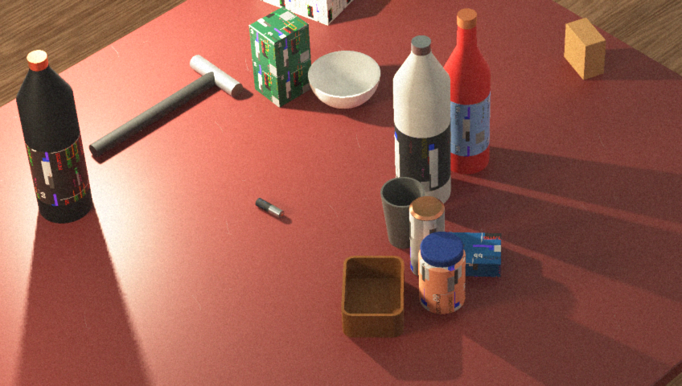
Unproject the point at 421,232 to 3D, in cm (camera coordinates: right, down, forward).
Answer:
(12.2, 6.0, 287.2)

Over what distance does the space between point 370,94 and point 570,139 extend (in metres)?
0.343

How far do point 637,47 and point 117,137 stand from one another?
177.5 centimetres

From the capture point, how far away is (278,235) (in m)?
3.027

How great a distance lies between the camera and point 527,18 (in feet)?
11.140

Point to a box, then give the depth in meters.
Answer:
(281, 55), 3.179 meters

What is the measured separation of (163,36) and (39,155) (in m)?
0.510

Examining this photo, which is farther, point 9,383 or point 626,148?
point 626,148

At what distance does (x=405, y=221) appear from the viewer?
294.3 cm

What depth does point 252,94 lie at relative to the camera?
3277 millimetres

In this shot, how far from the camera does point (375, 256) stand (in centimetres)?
291.7

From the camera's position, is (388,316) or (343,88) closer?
(388,316)

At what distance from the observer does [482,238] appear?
116.59 inches

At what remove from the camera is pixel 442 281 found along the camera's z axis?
2.833 metres

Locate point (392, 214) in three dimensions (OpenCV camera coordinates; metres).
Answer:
(0.079, 0.033, 2.937)

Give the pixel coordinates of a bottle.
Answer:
[423, 120]

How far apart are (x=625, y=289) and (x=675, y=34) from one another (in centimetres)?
180.1

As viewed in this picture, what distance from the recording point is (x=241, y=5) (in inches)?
136.11

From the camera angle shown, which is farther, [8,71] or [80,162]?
[8,71]
